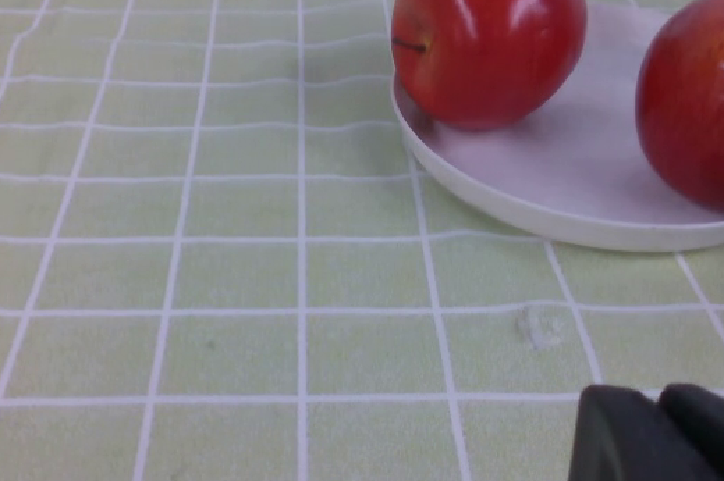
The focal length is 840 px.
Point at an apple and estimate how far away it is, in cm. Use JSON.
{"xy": [489, 10], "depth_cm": 32.6}
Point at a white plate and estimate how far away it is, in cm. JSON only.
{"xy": [567, 175], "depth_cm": 35.5}
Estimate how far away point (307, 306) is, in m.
0.30
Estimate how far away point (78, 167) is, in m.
0.36
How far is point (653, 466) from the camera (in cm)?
8.8
